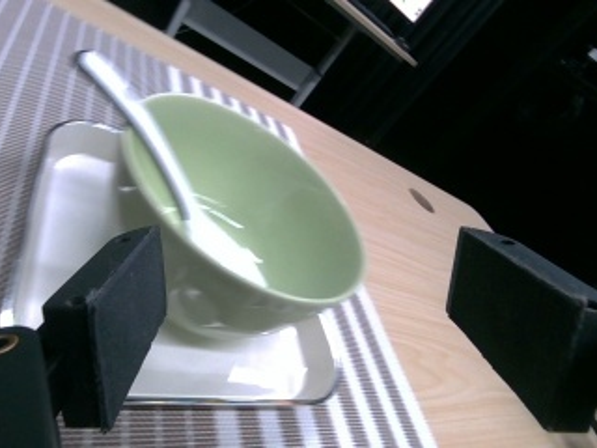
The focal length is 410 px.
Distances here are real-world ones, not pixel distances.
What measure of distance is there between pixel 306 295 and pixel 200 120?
101 mm

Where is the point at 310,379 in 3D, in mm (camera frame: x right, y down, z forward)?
(6, 80, 208)

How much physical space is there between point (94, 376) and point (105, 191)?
0.559ft

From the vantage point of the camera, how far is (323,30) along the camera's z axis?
2174mm

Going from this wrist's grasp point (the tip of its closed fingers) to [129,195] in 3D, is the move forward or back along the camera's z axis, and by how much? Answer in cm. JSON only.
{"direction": "forward", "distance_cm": 2.3}

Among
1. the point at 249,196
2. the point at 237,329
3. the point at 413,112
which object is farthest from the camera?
the point at 413,112

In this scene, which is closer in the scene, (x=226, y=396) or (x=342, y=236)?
(x=226, y=396)

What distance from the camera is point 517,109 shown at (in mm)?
1690

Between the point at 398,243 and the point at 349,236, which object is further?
the point at 398,243

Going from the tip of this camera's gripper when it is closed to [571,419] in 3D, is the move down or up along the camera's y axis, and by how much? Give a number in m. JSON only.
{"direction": "down", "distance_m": 0.027}

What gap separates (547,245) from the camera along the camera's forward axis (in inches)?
58.06

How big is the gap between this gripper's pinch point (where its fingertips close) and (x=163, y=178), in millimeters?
76

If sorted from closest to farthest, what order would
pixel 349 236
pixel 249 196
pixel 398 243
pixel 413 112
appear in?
pixel 349 236
pixel 249 196
pixel 398 243
pixel 413 112

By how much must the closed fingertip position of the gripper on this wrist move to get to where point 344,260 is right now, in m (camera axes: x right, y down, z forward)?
(0.020, 0.010, 0.085)

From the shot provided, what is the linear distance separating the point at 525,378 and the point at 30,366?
0.084 metres

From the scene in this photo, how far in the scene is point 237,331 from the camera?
158mm

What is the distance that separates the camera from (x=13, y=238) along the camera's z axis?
0.531 feet

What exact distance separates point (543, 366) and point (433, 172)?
1841mm

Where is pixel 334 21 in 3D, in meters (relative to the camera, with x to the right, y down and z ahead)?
(0.189, -1.066, 2.141)

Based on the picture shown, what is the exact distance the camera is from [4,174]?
17.9 cm

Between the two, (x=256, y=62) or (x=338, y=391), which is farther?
(x=256, y=62)

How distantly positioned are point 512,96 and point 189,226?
1.776 metres

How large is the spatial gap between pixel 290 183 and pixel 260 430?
0.415 feet

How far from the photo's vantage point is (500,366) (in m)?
0.086

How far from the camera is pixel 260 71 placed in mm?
2456

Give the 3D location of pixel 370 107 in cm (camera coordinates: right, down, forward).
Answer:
(47.4, -77.9, 273.7)

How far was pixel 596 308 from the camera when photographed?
6.8cm
